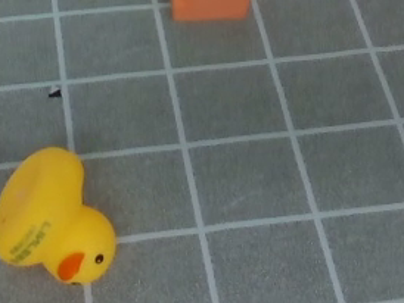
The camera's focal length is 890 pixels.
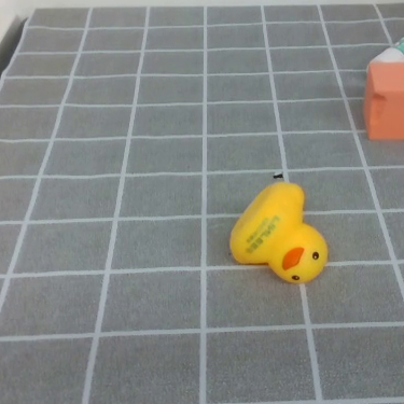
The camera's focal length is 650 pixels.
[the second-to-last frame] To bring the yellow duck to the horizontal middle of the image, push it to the right.
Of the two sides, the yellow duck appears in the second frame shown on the right.
